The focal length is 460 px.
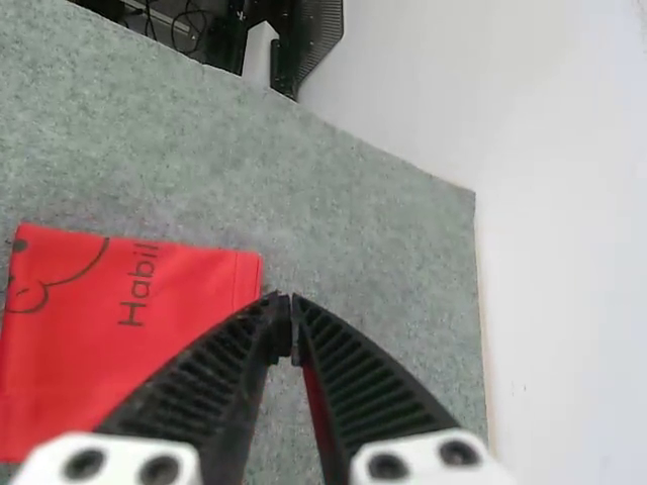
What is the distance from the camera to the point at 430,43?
711 millimetres

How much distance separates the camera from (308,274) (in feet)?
1.380

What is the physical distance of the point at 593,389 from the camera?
1.380ft

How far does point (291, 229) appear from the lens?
0.427 metres

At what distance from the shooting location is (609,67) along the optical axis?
0.469m

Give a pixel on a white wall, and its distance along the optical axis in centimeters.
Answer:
(526, 152), 53.0 centimeters

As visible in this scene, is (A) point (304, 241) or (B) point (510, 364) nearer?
(A) point (304, 241)

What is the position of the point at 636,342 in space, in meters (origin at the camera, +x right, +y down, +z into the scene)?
(0.278, 0.091, 0.400)

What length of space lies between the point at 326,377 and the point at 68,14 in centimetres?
41.4

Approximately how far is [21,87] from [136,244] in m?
0.150

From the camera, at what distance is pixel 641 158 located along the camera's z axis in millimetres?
426

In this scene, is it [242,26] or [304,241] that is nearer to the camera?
[304,241]

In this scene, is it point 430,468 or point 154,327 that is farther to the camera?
point 154,327

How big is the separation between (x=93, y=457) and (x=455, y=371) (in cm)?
44.6

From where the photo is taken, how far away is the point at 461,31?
65.9 centimetres

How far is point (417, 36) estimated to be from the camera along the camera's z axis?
74.2cm

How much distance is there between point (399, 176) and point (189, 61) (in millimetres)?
250

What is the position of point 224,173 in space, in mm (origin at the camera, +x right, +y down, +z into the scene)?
(-83, -58, 410)
